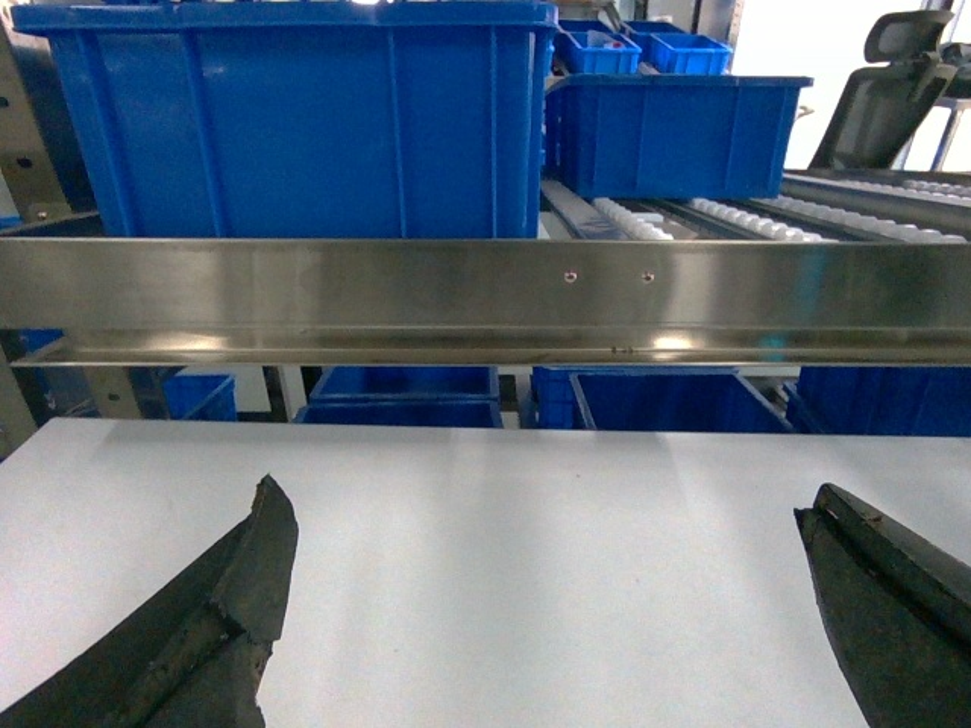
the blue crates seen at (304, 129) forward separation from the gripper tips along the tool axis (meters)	0.382
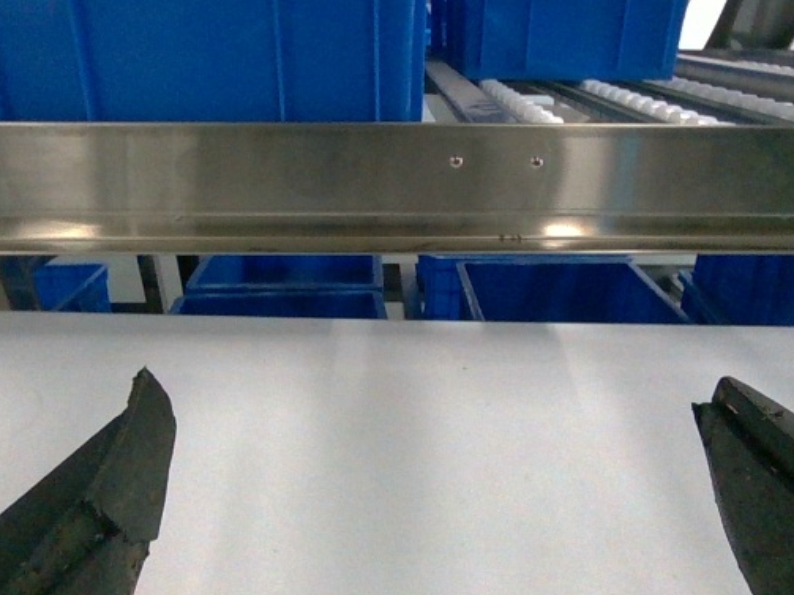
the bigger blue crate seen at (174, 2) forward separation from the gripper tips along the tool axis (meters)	0.382
